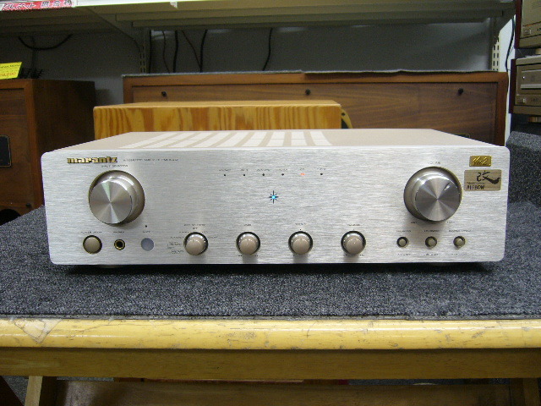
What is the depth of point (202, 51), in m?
1.835
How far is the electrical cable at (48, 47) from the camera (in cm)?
185.6
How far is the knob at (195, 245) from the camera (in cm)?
52.4
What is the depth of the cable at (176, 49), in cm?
184.4
